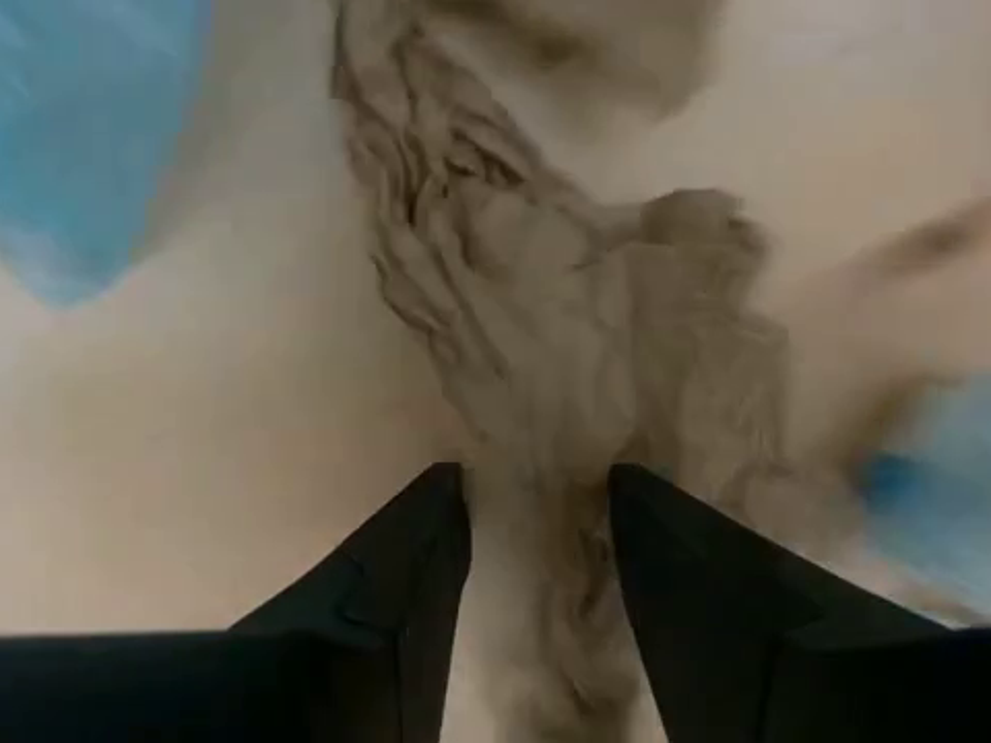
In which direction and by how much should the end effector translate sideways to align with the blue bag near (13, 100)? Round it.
0.06 m to the left.
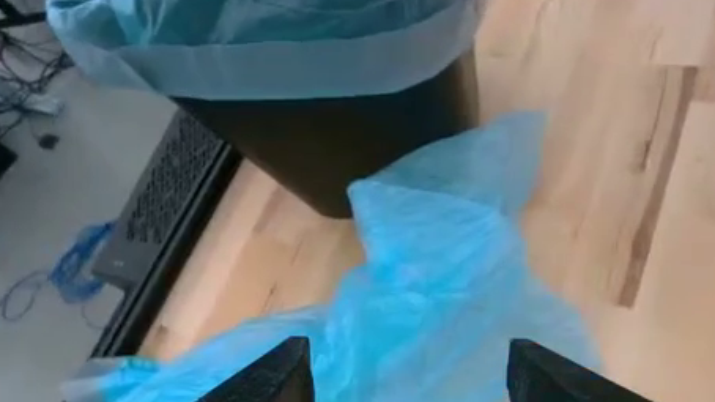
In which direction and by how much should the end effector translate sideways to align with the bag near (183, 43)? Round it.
0.09 m to the left.
